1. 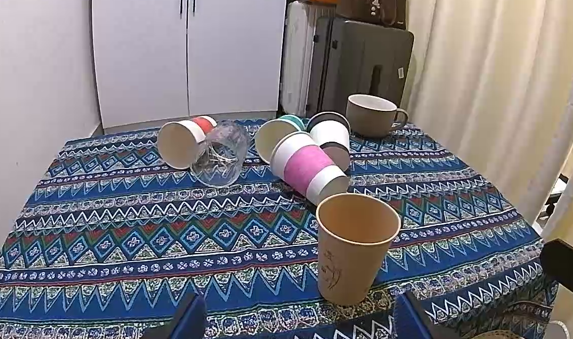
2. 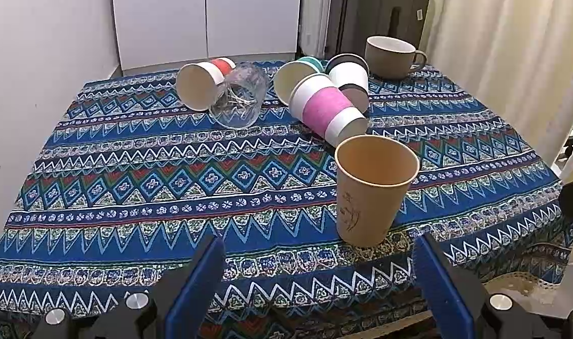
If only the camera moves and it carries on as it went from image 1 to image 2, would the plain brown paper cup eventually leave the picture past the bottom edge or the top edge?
the top edge
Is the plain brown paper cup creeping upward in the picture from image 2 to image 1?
no
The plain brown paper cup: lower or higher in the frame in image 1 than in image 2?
lower
